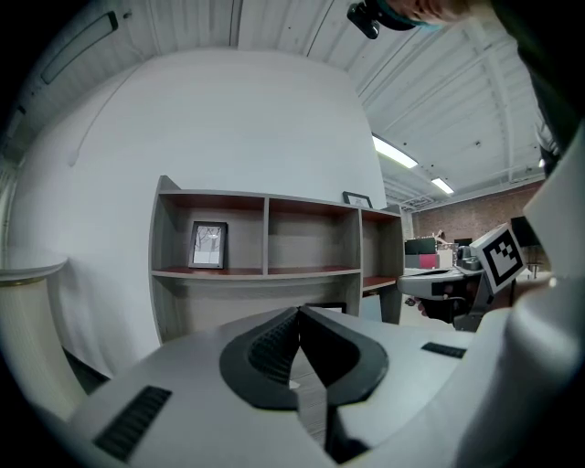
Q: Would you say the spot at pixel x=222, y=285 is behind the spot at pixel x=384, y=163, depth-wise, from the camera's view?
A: no
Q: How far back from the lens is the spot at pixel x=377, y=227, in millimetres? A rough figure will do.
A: 624
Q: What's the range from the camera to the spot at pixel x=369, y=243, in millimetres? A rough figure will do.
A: 601
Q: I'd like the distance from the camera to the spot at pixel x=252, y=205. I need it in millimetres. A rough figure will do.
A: 412
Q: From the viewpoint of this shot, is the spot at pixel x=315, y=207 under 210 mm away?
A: no
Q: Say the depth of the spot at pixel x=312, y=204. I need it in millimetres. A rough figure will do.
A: 409
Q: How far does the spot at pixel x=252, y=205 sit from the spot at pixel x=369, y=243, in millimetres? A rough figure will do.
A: 534
